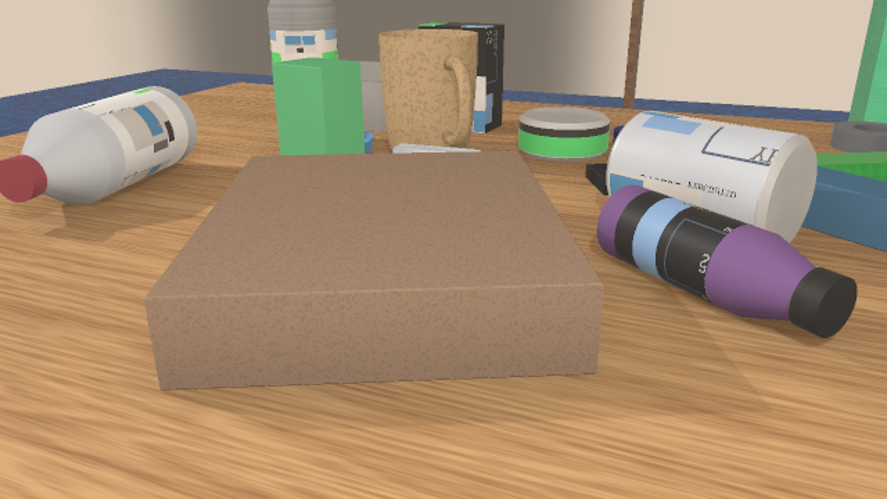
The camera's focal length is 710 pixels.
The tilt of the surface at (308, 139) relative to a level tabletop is 90 degrees.
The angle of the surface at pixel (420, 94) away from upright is 3 degrees.
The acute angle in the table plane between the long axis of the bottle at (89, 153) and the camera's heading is 11 degrees.
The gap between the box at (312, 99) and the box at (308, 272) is 3 cm.
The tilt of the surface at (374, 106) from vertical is 0 degrees.
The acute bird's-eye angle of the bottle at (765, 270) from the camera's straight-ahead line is 30 degrees.
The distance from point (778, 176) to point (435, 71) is 30 cm.
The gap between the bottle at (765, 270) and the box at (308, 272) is 3 cm.
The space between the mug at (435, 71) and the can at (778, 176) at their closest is 14 cm.
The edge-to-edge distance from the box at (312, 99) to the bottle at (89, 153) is 10 cm.
